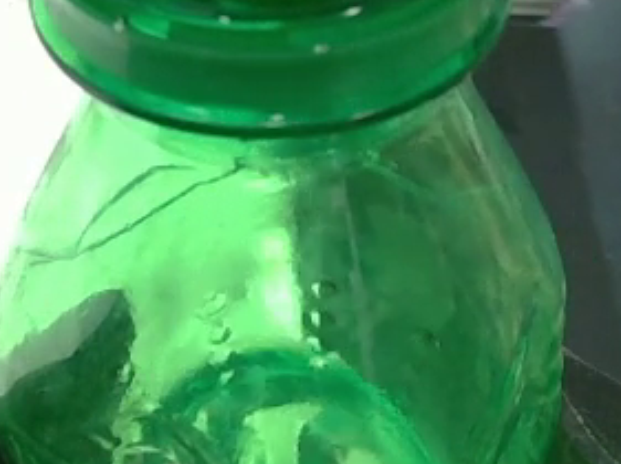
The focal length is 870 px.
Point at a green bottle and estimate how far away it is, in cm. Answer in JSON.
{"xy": [275, 341], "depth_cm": 7.8}
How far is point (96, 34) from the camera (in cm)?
6.8
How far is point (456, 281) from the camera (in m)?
0.083
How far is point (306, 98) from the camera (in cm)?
6.8
